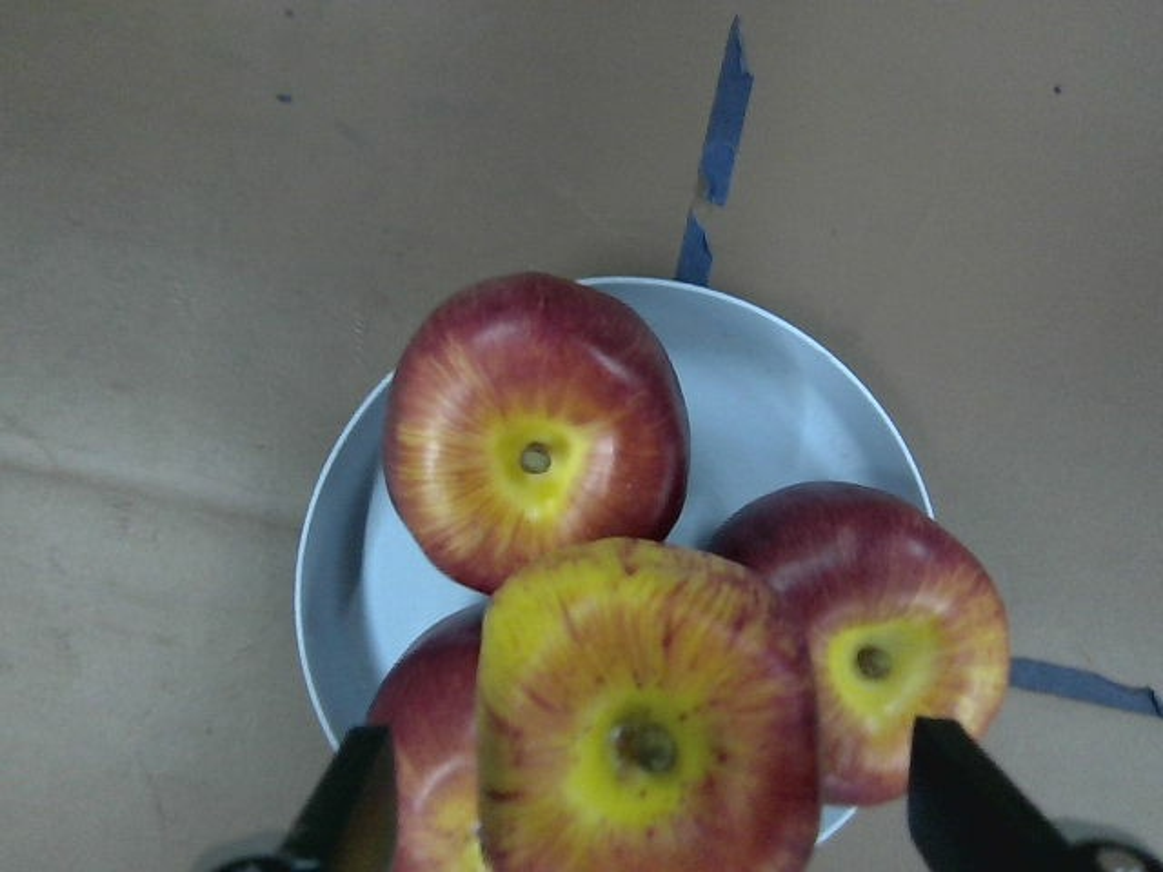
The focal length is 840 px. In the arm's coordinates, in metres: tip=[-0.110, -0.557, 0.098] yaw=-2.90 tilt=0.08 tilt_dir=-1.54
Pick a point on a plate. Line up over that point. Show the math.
Plate: at (780, 380)
Going straight down, the gripper lands at: (649, 746)
Error right in the image ≈ 0.046 m
Error up in the image ≈ 0.072 m
Image right, in the arm's axes = (cos(yaw), sin(yaw)) = (cos(-2.90), sin(-2.90)) = (-0.971, -0.239)
Image up, in the arm's axes = (-sin(yaw), cos(yaw)) = (0.239, -0.971)
Move = error right × image right + error up × image up = 0.046 × (-0.971, -0.239) + 0.072 × (0.239, -0.971) = (-0.027, -0.081) m
Target = tip + move = (-0.110, -0.557) + (-0.027, -0.081) = (-0.137, -0.638) m
Length of the move = √((-0.027)² + (-0.081)²) = 0.085 m
Lined up already (within 0.02 m)? 0.085 ≥ 0.02, so no
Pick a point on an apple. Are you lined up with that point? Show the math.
Apple: at (635, 709)
Going straight down, the gripper lands at: (649, 746)
Error right in the image ≈ -0.005 m
Error up in the image ≈ 0.018 m
Image right, in the arm's axes = (cos(yaw), sin(yaw)) = (cos(-2.90), sin(-2.90)) = (-0.971, -0.239)
Image up, in the arm's axes = (-sin(yaw), cos(yaw)) = (0.239, -0.971)
Move = error right × image right + error up × image up = -0.005 × (-0.971, -0.239) + 0.018 × (0.239, -0.971) = (0.009, -0.016) m
Target = tip + move = (-0.110, -0.557) + (0.009, -0.016) = (-0.101, -0.573) m
Length of the move = √(0.009² + (-0.016)²) = 0.018 m
Lined up (within 0.02 m)? 0.018 < 0.02, so yes
